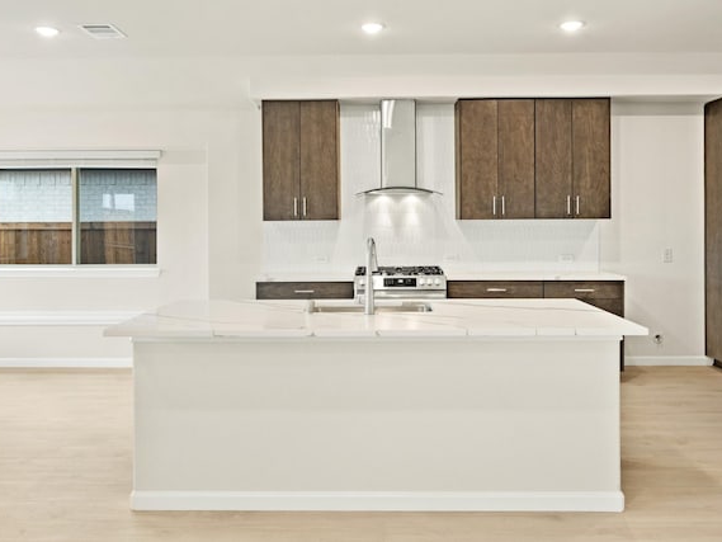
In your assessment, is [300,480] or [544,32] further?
[544,32]

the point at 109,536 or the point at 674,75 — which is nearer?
the point at 109,536

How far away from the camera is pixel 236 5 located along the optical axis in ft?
15.0

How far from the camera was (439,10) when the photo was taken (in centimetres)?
467

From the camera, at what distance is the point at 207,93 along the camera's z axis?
20.0 feet

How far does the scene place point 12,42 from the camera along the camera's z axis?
549 centimetres

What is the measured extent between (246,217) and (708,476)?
4183mm

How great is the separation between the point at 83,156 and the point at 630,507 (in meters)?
5.34

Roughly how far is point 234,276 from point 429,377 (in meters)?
3.67

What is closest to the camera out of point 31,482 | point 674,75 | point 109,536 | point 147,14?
point 109,536

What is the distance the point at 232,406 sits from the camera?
3063 mm

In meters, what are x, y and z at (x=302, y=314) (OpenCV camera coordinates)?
(-0.26, 0.19, 3.33)

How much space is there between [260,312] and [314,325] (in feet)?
1.53

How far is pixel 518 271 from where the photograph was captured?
6.20 m

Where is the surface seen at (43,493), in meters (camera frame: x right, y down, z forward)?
(-1.40, 0.98, 3.33)

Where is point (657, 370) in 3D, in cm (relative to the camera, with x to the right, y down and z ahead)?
(242, 81, 606)

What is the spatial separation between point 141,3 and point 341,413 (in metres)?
2.90

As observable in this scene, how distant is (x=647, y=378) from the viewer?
5.71 m

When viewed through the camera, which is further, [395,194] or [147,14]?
[395,194]

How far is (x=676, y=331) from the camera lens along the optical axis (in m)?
6.24

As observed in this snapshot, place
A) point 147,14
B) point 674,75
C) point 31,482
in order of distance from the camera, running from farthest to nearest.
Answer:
point 674,75 > point 147,14 > point 31,482

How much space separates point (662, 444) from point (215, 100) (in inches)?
169

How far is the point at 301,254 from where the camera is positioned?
632cm
